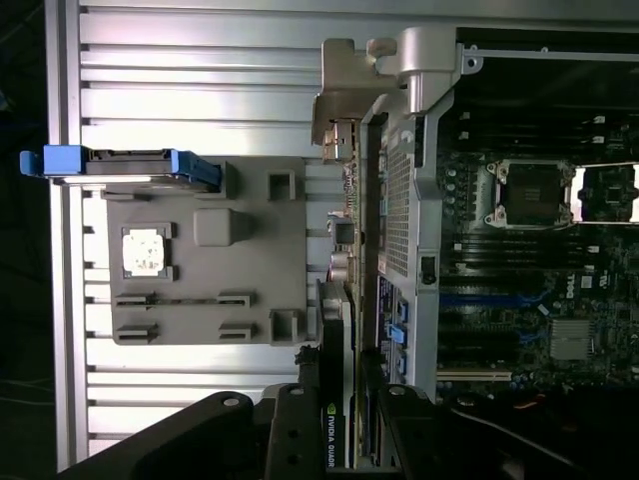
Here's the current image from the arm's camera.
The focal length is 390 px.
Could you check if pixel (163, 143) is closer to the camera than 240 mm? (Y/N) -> N
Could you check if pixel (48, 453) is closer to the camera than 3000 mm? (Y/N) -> Y
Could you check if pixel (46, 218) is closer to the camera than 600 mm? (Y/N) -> N
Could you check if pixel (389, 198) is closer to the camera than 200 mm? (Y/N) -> N
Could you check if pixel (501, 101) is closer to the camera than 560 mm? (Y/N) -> Y
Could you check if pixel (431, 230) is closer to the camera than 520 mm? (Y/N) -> Y
